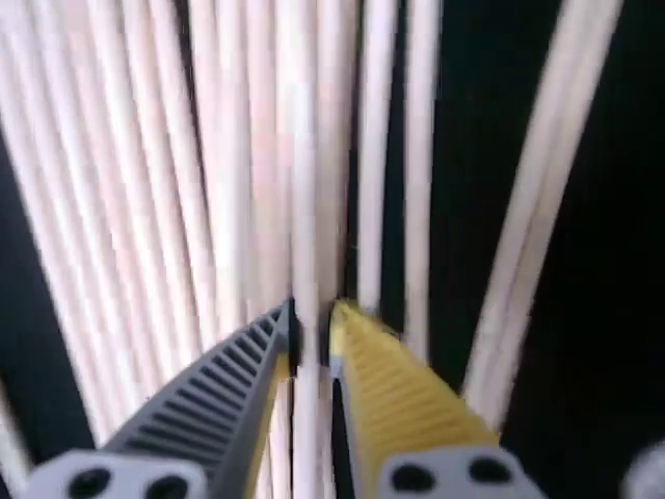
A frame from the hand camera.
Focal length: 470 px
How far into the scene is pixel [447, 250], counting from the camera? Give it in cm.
13.5 cm.
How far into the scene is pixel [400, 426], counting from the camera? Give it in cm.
8.6 cm.
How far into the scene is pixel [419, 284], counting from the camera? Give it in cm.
14.0 cm.
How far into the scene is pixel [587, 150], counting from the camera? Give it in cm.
12.0 cm.
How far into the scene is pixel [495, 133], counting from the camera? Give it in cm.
12.0 cm.
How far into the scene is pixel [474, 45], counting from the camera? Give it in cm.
11.1 cm.
